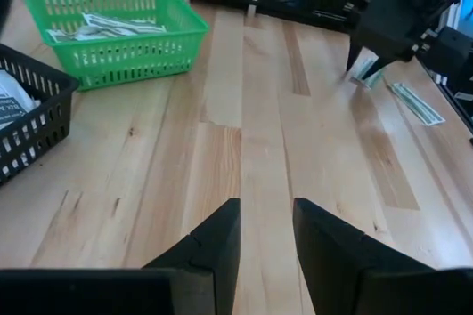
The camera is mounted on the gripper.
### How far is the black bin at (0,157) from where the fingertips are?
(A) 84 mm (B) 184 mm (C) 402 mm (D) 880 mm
(B) 184 mm

